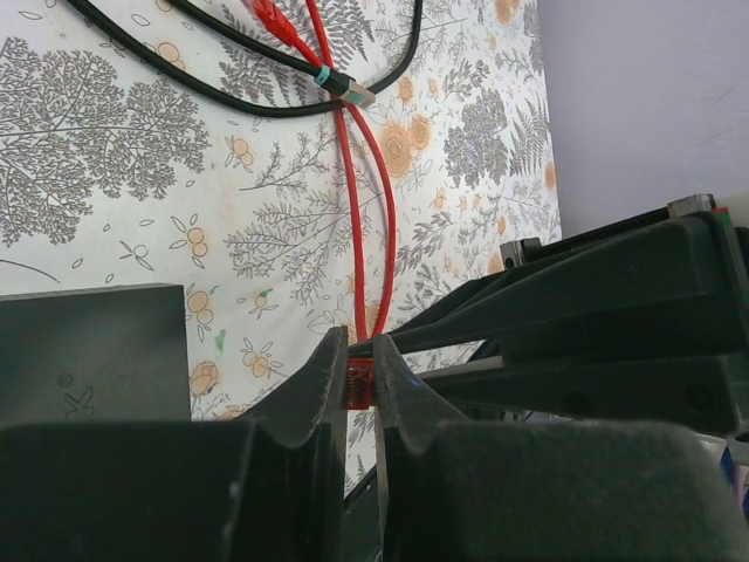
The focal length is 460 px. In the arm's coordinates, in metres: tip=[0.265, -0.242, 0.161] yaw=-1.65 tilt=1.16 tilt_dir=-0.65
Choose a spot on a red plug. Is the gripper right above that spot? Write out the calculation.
Red plug: pixel (284, 28)
Going straight down, the gripper lands at: (178, 321)
Gap right in the image: about 0.055 m
Gap up in the image: about 0.164 m
Image right, in the arm's axes = (cos(yaw), sin(yaw)) = (cos(-1.65), sin(-1.65)) = (-0.079, -0.997)
Image up, in the arm's axes = (-sin(yaw), cos(yaw)) = (0.997, -0.079)
Move = gap right * image right + gap up * image up = 0.055 * (-0.079, -0.997) + 0.164 * (0.997, -0.079) = (0.159, -0.068) m
Goal = tip + move = (0.265, -0.242) + (0.159, -0.068) = (0.424, -0.310) m
Distance to move = sqrt(0.159^2 + (-0.068)^2) = 0.173 m
Lined up (within 0.02 m)? 0.173 >= 0.02, so no
